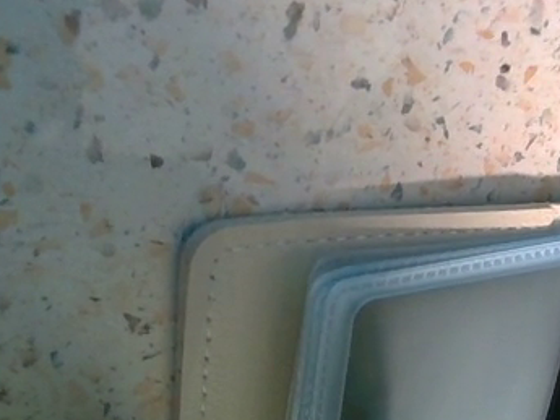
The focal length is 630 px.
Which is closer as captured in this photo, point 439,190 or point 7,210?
point 7,210

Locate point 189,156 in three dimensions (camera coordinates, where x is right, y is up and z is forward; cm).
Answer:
(-1.1, 0.6, 7.5)

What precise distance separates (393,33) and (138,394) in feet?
0.189

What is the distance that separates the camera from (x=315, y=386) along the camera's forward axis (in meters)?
0.084

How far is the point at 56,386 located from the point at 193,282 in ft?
0.070

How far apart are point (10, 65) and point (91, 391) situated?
0.041m

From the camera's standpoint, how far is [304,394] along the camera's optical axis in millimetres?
85

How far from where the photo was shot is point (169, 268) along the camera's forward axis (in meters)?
0.078

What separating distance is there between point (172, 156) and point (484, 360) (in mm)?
58

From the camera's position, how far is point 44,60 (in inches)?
2.55

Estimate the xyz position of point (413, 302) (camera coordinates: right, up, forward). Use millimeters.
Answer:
(18, -13, 87)

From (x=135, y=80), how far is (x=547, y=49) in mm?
62

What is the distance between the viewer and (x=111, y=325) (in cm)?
7.7

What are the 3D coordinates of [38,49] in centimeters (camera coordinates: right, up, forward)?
(-2.4, 1.6, 6.4)

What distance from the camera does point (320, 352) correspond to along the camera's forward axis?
8.3 cm

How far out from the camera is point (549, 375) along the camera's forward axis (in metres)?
0.106

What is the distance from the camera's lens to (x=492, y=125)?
95 millimetres

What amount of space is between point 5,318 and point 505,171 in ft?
0.245

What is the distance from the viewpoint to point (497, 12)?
8.9cm

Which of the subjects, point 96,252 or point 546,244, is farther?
point 546,244
